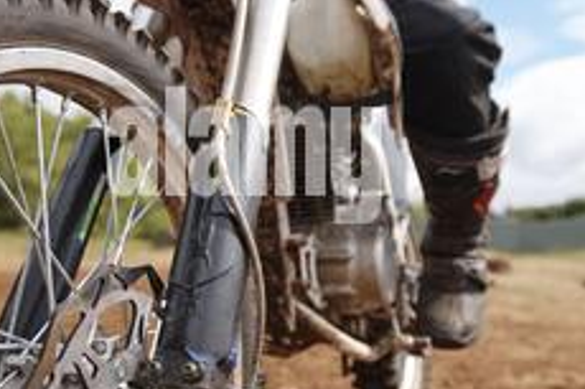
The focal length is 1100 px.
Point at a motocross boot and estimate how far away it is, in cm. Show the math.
Position in the image: (456, 237)
Edge pixels: (448, 347), (464, 143)
Size in pixels = sqrt((464 - 448)^2 + (347 - 143)^2) = 205 px
Actual size: about 40.6 cm
Depth = focal length * actual size / size in pixels = 1100 * 40.6 / 205 = 217.9 cm
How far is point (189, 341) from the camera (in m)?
1.32
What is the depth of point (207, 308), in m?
1.33
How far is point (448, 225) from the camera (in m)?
2.21
